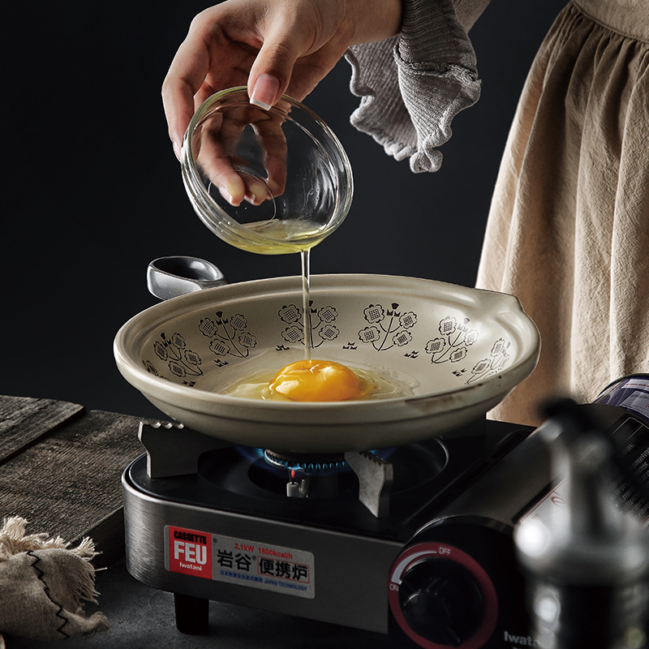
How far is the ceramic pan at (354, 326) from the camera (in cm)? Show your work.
Endpoints: (113, 358), (538, 358)
Real size ≈ 24.9 cm
Apparent size = 538 − 113 = 425 px
Focal length ≈ 1930 px
Depth = focal length × real size ÷ apparent size = 1930 × 24.9 ÷ 425 = 113.1 cm
